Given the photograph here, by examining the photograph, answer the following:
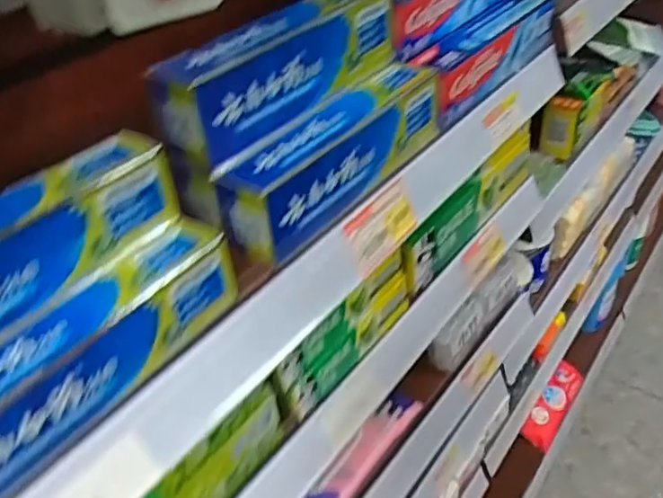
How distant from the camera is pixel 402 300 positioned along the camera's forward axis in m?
0.538

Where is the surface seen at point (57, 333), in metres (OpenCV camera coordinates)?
(-0.122, 0.038, 0.270)

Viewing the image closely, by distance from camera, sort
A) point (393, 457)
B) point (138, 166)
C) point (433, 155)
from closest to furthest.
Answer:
point (138, 166) < point (433, 155) < point (393, 457)

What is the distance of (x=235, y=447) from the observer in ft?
1.321

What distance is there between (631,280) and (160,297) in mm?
2173

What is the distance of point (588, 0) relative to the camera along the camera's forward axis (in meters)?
0.641

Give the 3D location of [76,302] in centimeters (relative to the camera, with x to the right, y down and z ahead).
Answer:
(-12.1, 2.5, 28.9)

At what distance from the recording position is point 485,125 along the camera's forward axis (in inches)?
20.53

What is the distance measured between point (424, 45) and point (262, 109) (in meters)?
0.190

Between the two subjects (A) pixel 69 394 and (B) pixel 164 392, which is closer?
(A) pixel 69 394

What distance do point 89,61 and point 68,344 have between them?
32.3cm

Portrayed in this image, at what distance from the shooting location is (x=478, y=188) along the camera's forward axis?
1.949ft

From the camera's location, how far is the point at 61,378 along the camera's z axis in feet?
0.870

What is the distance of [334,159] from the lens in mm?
377

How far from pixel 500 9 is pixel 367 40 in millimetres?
213

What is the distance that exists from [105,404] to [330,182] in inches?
7.25

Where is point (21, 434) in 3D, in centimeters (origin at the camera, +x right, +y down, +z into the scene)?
(-13.1, 7.8, 25.7)

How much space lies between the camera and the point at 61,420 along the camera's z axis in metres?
0.269

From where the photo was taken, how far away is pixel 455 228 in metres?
0.579

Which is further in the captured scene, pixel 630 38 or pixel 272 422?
pixel 630 38

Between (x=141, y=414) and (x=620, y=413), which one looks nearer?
(x=141, y=414)

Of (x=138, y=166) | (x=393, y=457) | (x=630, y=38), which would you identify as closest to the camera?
(x=138, y=166)

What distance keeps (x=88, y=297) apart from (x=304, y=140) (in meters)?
0.161
